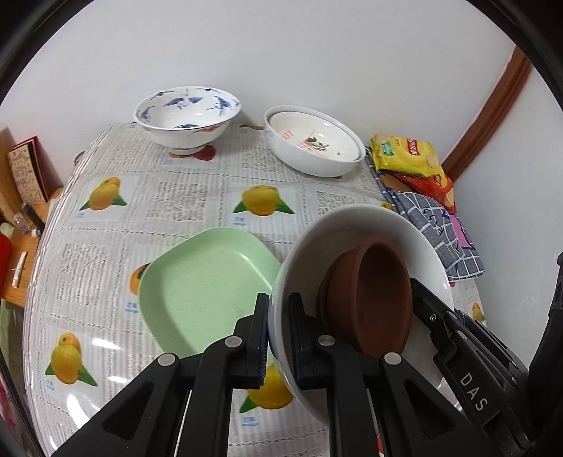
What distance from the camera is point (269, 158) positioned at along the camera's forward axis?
0.369m

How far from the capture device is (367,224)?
117 mm

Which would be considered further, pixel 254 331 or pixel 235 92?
pixel 235 92

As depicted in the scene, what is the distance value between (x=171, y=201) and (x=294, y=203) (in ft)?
0.583

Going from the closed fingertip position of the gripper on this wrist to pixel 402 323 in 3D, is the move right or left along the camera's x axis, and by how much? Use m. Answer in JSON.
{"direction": "right", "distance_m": 0.077}

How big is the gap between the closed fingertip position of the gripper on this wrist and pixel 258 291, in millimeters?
95

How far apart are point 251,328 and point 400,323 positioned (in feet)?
0.302

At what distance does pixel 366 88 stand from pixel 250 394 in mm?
572

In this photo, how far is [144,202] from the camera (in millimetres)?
255

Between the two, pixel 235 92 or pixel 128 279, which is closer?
pixel 128 279

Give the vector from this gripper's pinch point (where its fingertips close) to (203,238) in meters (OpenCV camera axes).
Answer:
(-0.076, -0.042, 0.084)

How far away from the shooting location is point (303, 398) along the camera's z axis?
67mm

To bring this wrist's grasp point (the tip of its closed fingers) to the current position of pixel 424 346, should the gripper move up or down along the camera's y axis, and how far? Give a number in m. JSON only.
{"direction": "down", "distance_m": 0.033}

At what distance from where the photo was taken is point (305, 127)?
0.407 meters

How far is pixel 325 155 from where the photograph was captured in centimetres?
39.7

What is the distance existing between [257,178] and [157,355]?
0.924 ft

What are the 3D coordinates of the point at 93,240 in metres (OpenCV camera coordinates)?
(-0.240, -0.006, 0.206)

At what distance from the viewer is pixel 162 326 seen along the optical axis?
0.170m

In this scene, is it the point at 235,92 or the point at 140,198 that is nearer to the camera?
the point at 140,198

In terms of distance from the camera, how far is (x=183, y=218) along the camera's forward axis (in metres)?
0.259

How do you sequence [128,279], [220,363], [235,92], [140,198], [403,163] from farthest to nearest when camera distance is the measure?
1. [403,163]
2. [235,92]
3. [140,198]
4. [128,279]
5. [220,363]

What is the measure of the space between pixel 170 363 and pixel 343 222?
0.102 meters

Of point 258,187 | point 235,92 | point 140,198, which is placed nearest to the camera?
point 140,198

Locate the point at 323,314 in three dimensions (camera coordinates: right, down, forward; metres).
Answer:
(0.021, 0.033, 0.097)

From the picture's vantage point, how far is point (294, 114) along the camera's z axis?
0.386 m

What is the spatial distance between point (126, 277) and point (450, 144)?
0.855 metres

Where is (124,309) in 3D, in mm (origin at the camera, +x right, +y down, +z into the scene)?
(-167, 70, 185)
